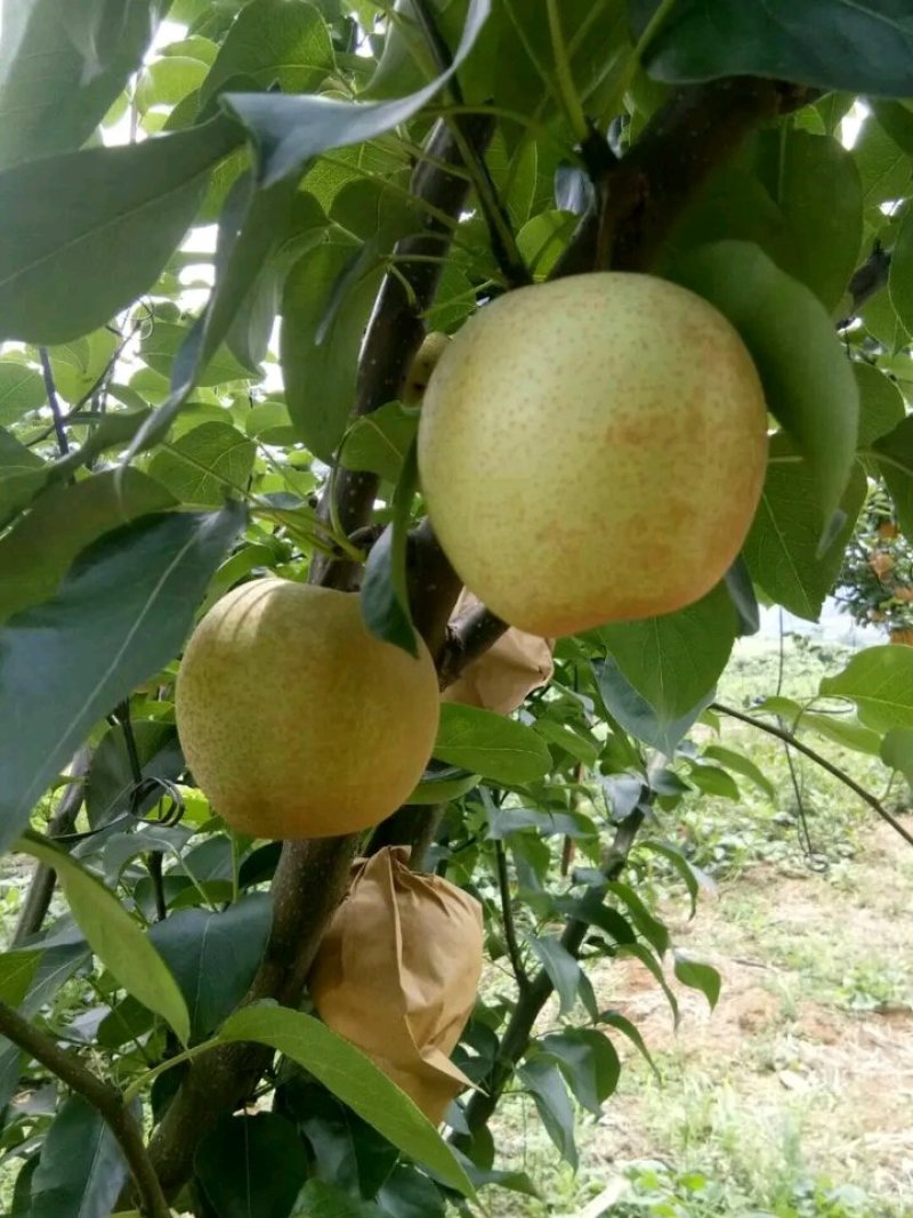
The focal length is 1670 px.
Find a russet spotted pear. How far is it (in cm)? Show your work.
Position in the image: (595, 451)
Edges: (503, 615), (678, 287)
Size in the image = √((678 − 503)² + (615 − 287)²) = 372 px
Real size ≈ 9.3 cm
Depth = focal length × real size / size in the image = 1670 × 9.3 / 372 = 41.8 cm
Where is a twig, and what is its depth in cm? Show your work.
Position in the image: (542, 993)
Edges: (459, 1144), (641, 807)
Size in the image = √((641 − 459)² + (1144 − 807)²) = 383 px
Real size ≈ 22.6 cm
Depth = focal length × real size / size in the image = 1670 × 22.6 / 383 = 98.5 cm
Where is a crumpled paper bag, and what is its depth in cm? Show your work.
Position in the image: (403, 974)
Edges: (388, 847), (430, 1120)
Size in the image = √((430 − 388)² + (1120 − 847)²) = 276 px
Real size ≈ 10.8 cm
Depth = focal length × real size / size in the image = 1670 × 10.8 / 276 = 65.3 cm
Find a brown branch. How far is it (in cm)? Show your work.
Position in the image: (354, 510)
Edges: (171, 1190), (463, 123)
Size in the image = √((463 − 171)² + (1190 − 123)²) = 1106 px
Real size ≈ 39.9 cm
Depth = focal length × real size / size in the image = 1670 × 39.9 / 1106 = 60.2 cm
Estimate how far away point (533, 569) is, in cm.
42.3
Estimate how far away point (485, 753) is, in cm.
65.0
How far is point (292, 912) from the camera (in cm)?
61.3
